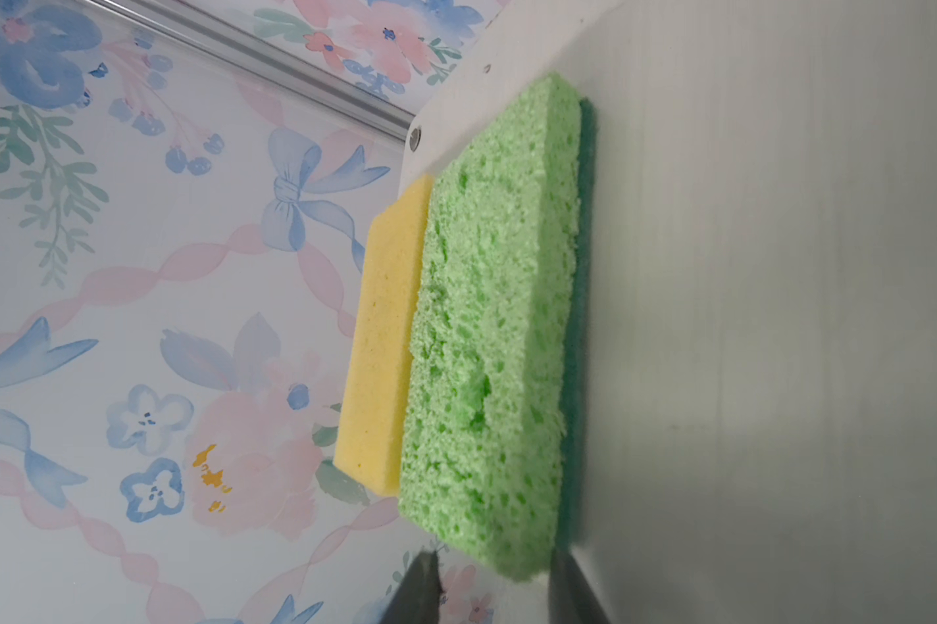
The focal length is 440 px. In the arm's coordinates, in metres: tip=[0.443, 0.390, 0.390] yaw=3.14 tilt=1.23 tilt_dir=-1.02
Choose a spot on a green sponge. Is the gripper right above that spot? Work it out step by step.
Green sponge: pixel (483, 427)
Going straight down, the gripper lands at: (512, 577)
Offset right in the image ≈ -0.007 m
Offset up in the image ≈ 0.032 m
Image right, in the arm's axes = (cos(yaw), sin(yaw)) = (cos(3.14), sin(3.14)) = (-1.000, 0.002)
Image up, in the arm's axes = (-sin(yaw), cos(yaw)) = (-0.002, -1.000)
Move = offset right * image right + offset up * image up = -0.007 * (-1.000, 0.002) + 0.032 * (-0.002, -1.000) = (0.007, -0.032) m
New position = tip + move = (0.443, 0.390) + (0.007, -0.032) = (0.450, 0.358) m
Distance to move = sqrt(0.007^2 + (-0.032)^2) = 0.033 m
Lined up (within 0.02 m)? 0.033 >= 0.02, so no
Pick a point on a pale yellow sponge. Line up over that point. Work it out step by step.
Pale yellow sponge: pixel (374, 402)
Going straight down, the gripper lands at: (512, 577)
Offset right in the image ≈ -0.082 m
Offset up in the image ≈ 0.058 m
Image right, in the arm's axes = (cos(yaw), sin(yaw)) = (cos(3.14), sin(3.14)) = (-1.000, 0.002)
Image up, in the arm's axes = (-sin(yaw), cos(yaw)) = (-0.002, -1.000)
Move = offset right * image right + offset up * image up = -0.082 * (-1.000, 0.002) + 0.058 * (-0.002, -1.000) = (0.082, -0.058) m
New position = tip + move = (0.443, 0.390) + (0.082, -0.058) = (0.525, 0.332) m
Distance to move = sqrt(0.082^2 + (-0.058)^2) = 0.100 m
Lined up already (within 0.02 m)? 0.100 >= 0.02, so no
